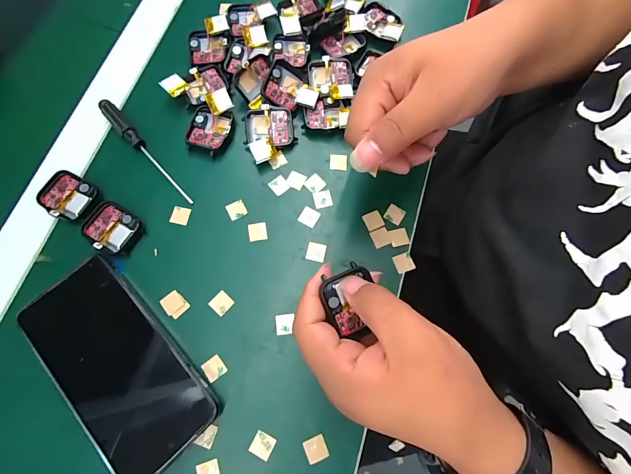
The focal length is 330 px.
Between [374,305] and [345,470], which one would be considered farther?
[345,470]

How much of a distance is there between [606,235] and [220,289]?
268mm

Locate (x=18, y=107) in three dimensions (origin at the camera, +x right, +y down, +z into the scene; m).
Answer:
(-0.355, -0.154, 0.394)

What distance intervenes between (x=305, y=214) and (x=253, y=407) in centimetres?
15.8

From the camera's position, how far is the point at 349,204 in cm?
29.3

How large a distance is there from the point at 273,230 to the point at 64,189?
18.4 cm

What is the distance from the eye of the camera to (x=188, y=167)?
0.992ft

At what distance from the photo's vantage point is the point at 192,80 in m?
0.321

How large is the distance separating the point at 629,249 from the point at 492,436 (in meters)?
0.128

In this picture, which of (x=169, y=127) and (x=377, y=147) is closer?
(x=377, y=147)

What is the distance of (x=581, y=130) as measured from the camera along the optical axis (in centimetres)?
23.1

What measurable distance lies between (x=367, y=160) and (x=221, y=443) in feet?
0.737

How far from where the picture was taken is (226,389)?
0.250 metres

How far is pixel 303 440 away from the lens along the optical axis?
24.1cm

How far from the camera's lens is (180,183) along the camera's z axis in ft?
0.972

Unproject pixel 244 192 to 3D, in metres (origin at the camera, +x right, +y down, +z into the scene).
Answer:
(-0.064, -0.040, 0.295)

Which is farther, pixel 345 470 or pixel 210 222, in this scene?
pixel 210 222

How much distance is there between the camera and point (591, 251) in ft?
0.685

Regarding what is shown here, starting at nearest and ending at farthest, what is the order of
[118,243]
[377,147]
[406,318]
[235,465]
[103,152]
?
1. [406,318]
2. [377,147]
3. [235,465]
4. [118,243]
5. [103,152]

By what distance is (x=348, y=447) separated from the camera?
24.1cm

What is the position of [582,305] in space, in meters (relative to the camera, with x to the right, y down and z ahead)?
(0.164, 0.042, 0.203)

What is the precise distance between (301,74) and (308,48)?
0.098ft

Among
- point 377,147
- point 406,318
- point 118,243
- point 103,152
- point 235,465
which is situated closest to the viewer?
point 406,318
